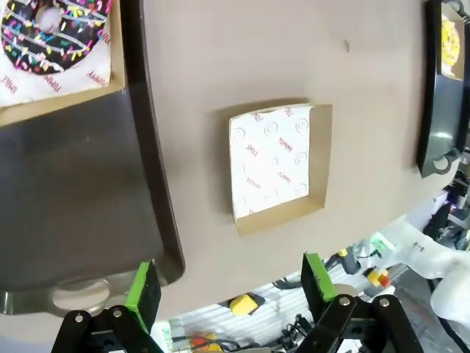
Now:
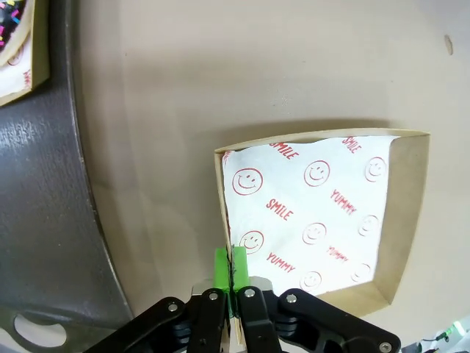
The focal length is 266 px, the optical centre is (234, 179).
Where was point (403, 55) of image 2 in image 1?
[318, 56]
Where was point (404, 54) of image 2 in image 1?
[318, 56]
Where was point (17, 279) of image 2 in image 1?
[62, 249]
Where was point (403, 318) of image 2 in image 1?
[337, 220]
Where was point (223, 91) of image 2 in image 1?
[224, 85]
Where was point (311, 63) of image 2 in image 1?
[268, 67]
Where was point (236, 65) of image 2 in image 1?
[231, 71]
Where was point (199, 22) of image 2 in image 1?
[210, 45]
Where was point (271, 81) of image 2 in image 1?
[248, 78]
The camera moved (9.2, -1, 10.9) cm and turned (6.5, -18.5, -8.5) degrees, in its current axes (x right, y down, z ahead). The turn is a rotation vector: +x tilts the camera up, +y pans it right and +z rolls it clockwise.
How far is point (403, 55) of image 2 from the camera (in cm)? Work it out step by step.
In image 1: (318, 56)
Lens distortion: too large to triangulate
Depth by eye ≈ 14.0 cm
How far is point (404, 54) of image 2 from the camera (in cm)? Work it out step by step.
In image 1: (318, 56)
Lens distortion: too large to triangulate
Depth by eye ≈ 13.9 cm
